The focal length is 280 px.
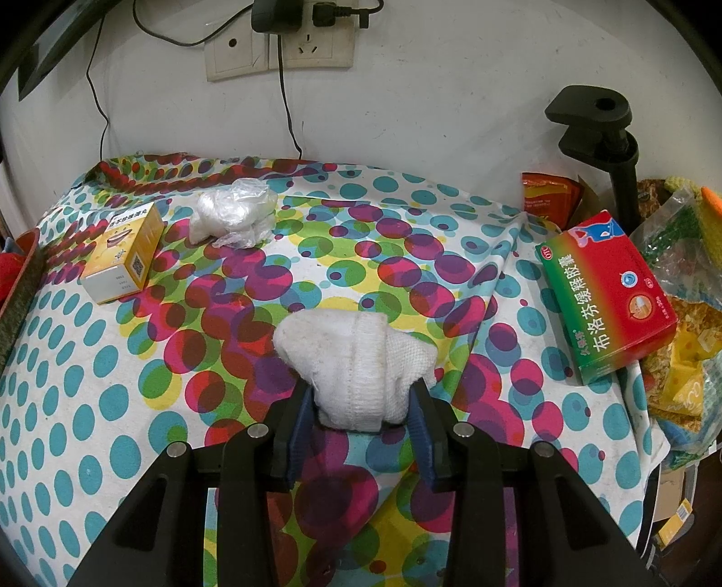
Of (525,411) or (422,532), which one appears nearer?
(422,532)

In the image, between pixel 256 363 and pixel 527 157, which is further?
pixel 527 157

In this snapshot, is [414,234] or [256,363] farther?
[414,234]

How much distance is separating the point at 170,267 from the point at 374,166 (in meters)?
0.217

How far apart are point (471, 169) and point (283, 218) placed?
0.623 feet

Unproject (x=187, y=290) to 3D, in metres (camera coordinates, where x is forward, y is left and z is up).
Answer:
(0.160, 0.114, 0.003)

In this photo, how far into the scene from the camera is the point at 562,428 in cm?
10.9

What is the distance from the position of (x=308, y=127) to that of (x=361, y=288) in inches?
7.88

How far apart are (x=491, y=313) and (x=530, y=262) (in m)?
0.078

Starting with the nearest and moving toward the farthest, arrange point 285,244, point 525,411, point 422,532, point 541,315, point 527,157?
point 422,532 < point 525,411 < point 541,315 < point 285,244 < point 527,157

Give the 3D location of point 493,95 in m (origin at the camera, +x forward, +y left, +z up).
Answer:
(0.188, -0.121, 0.184)

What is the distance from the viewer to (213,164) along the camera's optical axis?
279 mm

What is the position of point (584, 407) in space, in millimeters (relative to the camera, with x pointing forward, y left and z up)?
(115, -133, -65)

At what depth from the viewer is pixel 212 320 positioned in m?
0.146

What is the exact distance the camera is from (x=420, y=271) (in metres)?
0.180

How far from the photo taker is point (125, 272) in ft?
0.452

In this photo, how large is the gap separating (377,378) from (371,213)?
0.516 ft

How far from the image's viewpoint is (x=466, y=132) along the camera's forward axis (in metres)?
0.224

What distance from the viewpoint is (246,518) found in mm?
41

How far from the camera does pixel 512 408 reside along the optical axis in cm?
11.8

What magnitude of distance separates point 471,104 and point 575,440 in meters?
0.274

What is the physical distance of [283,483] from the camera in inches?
2.34

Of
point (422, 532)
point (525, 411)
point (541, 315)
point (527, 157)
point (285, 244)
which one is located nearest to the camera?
point (422, 532)
